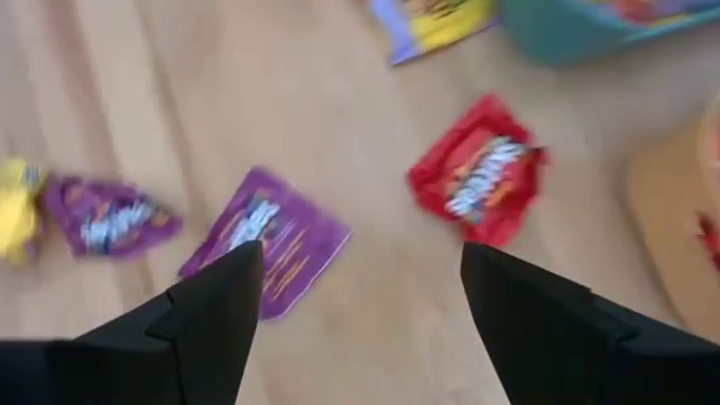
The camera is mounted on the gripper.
> Is the yellow packet at (1,217) sitting left or right of the fingertips?
Left
> Is the fingertip distance to the red candy packet at (472,178) shorter than 200 mm?
Yes
> Are my finger tips less than 350 mm off from the purple candy packet at (269,216)?
Yes
> How deep is the yellow packet at (1,217) relative to the fingertips, in the gripper's pointing direction?
Approx. 121 mm
